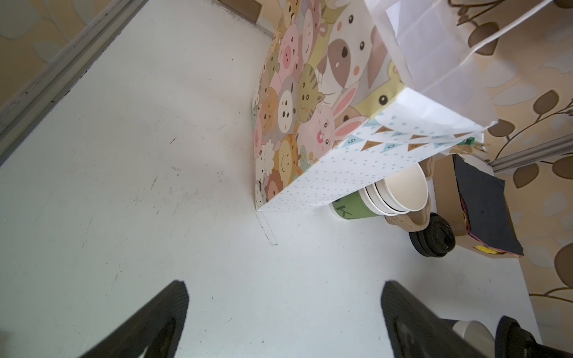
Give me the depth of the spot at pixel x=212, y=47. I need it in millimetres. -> Close to 405 mm.
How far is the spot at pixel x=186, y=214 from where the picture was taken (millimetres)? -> It's about 289 mm away.
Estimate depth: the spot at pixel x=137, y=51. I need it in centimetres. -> About 34.0 cm.
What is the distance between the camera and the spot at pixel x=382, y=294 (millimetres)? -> The depth is 96 mm.
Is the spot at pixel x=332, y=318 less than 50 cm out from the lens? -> Yes
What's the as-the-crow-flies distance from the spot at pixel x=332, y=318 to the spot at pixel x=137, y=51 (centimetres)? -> They're about 52.9 cm apart.
